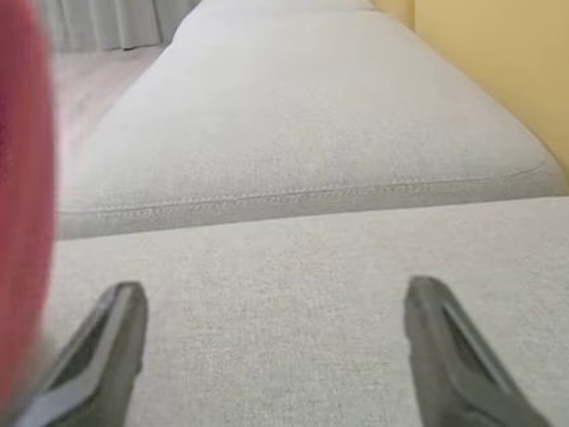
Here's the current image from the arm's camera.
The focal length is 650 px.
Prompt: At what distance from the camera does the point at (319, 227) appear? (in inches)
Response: The depth is 17.3 in.

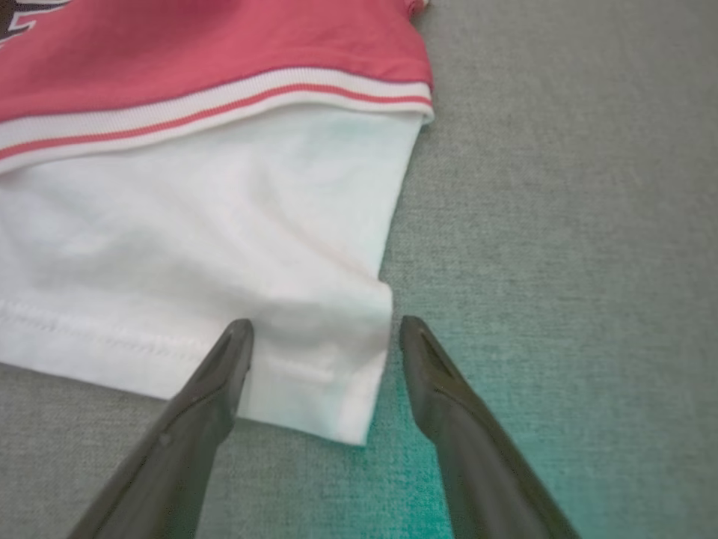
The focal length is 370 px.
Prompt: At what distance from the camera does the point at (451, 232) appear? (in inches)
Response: The depth is 4.9 in.

